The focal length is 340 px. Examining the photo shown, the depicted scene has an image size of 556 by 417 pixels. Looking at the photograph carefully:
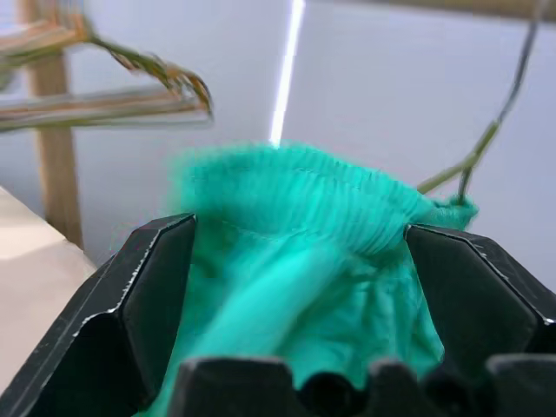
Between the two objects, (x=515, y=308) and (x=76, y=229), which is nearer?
(x=515, y=308)

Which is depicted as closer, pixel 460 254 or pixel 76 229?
pixel 460 254

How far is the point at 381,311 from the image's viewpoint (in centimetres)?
11.4

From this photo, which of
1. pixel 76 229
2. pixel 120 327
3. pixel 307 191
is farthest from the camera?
pixel 76 229

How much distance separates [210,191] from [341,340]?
0.206 ft

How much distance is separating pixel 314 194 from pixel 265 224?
0.059 ft

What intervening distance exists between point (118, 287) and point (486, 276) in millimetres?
72

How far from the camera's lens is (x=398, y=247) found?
0.108 meters

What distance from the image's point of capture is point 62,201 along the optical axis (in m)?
0.483

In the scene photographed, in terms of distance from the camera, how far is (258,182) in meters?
0.108

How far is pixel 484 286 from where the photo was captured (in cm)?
7.0

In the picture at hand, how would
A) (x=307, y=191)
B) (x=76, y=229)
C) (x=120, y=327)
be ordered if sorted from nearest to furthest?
1. (x=120, y=327)
2. (x=307, y=191)
3. (x=76, y=229)

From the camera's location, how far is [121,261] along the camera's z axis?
0.221 feet

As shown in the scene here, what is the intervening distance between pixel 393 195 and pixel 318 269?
0.034 meters

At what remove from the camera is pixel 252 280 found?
9.8 cm

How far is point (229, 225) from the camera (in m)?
0.109

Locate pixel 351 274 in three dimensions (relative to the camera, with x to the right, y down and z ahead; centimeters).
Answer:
(2.4, 2.2, 11.2)

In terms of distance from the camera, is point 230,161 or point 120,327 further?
point 230,161

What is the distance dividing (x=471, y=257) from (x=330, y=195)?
0.044 meters

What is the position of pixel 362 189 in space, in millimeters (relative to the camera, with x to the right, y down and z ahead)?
(27, -6, 109)

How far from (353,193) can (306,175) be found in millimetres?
16

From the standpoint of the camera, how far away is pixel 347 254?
10.9 cm

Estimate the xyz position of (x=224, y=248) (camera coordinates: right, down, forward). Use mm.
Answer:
(-16, 13, 108)
